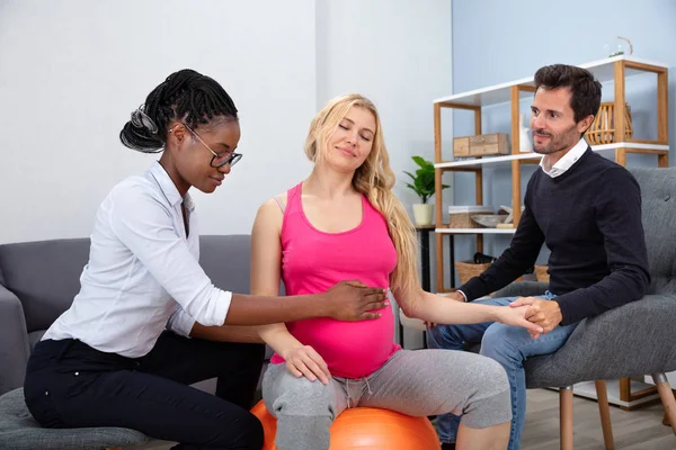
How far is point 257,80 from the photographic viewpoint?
3.45 m

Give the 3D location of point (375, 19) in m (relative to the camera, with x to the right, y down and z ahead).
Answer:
(0.24, -1.31, 4.11)

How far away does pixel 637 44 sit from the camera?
328 cm

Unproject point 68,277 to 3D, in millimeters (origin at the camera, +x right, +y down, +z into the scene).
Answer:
(-1083, 210, 2580)

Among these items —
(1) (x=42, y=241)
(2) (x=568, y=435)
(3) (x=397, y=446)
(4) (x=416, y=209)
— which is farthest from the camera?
(4) (x=416, y=209)

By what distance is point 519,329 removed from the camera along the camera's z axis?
1785 mm

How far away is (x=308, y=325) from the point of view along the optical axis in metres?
1.55

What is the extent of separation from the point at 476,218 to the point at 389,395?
2307 millimetres

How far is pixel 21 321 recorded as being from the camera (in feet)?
6.78

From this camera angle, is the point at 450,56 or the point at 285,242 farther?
the point at 450,56

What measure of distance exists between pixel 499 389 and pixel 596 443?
125cm

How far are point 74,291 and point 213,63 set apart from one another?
1.40m

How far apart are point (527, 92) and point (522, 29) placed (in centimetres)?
55

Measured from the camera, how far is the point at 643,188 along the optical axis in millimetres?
2121

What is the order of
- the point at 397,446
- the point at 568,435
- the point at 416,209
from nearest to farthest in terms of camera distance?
the point at 397,446
the point at 568,435
the point at 416,209

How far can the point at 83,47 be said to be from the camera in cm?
297

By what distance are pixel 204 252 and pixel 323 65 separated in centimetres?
158

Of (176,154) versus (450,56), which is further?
(450,56)

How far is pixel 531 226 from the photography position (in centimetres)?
214

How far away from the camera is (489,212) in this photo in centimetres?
381

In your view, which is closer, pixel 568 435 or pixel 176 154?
pixel 176 154

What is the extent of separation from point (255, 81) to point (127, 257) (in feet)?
7.15

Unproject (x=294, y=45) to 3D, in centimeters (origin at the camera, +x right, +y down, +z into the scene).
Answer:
(-24, -99, 355)
